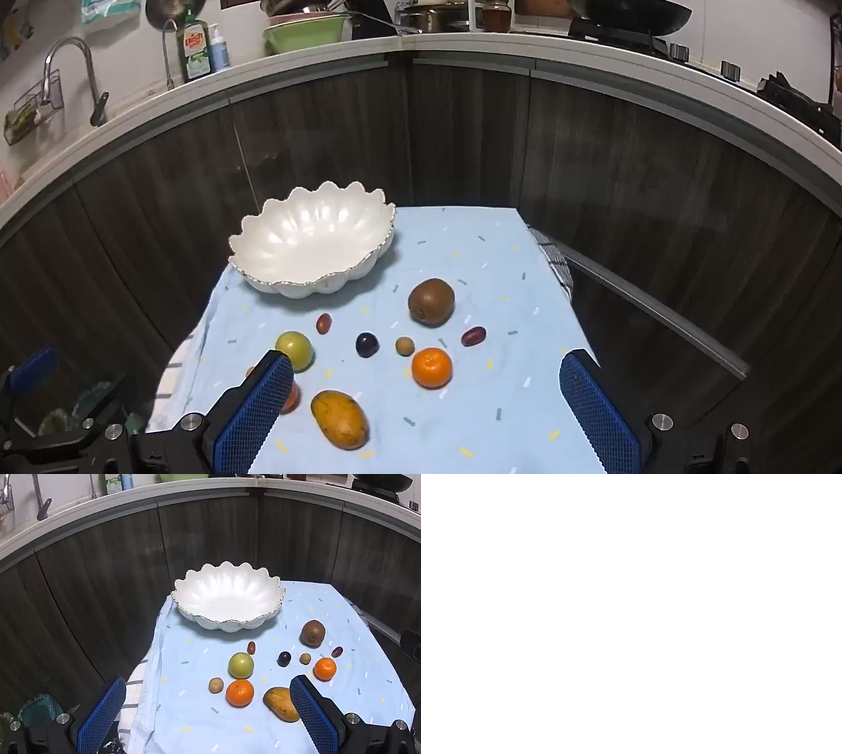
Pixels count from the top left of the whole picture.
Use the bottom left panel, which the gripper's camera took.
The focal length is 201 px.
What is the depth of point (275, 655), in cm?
39.8
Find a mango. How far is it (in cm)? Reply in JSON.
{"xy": [279, 704], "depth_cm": 28.3}
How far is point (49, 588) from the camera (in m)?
0.455
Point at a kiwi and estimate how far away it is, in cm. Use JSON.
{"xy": [313, 633], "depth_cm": 38.3}
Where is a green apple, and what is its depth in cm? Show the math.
Pixel: (239, 665)
Opposite edges: (227, 666), (254, 666)
Size in pixels = 254 - 227 = 27 px
True size ≈ 4.7 cm
Distance from the camera = focal length · true size / size in pixels = 201 · 4.7 / 27 = 35.0 cm
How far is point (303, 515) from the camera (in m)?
0.586
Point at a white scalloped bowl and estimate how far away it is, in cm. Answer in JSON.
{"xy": [228, 597], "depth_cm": 56.7}
